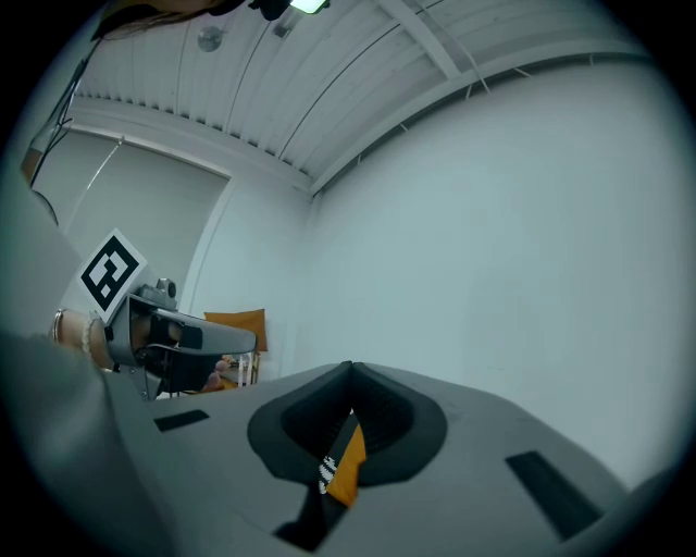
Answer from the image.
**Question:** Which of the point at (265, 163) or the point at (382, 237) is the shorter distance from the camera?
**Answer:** point at (382, 237)

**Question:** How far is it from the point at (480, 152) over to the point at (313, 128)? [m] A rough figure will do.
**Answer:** 1.57

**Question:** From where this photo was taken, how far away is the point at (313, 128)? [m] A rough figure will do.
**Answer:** 1.35

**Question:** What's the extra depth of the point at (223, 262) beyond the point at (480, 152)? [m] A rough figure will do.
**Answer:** 0.70

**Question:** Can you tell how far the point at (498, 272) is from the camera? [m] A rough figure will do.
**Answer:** 0.50

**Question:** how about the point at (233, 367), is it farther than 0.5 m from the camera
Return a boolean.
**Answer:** true

